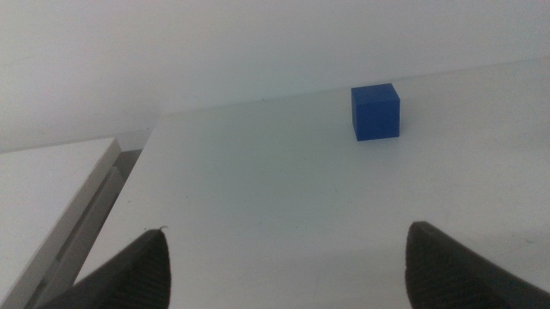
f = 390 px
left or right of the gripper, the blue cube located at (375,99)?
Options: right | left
right

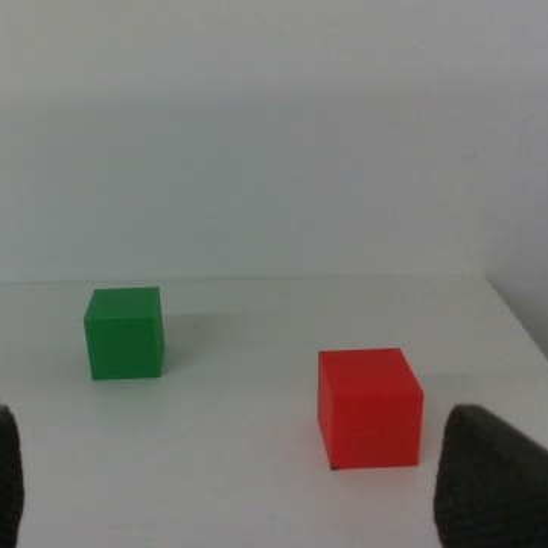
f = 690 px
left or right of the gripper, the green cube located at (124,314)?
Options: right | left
left

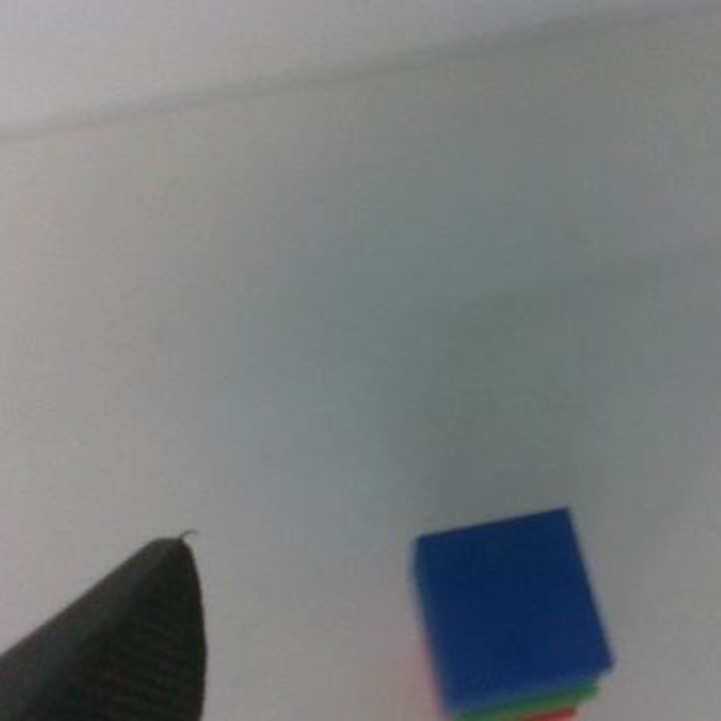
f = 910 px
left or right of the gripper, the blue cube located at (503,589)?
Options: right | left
right

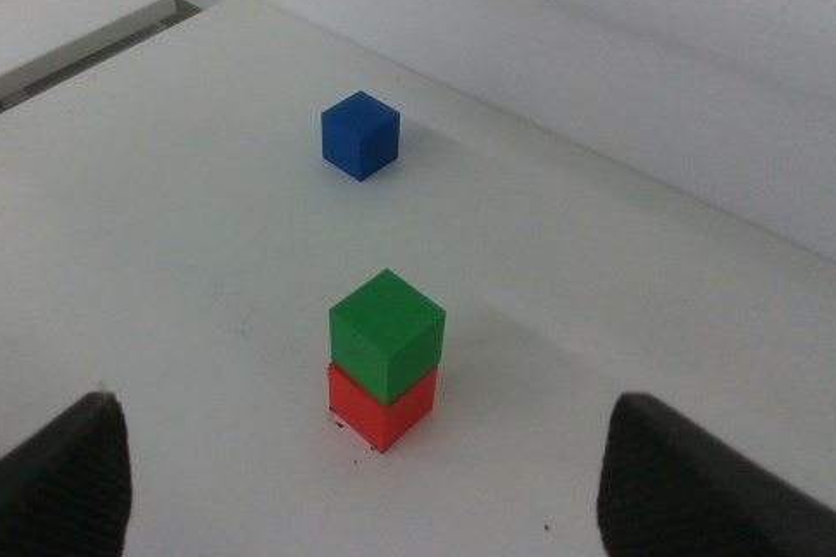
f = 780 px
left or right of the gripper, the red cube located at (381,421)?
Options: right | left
right

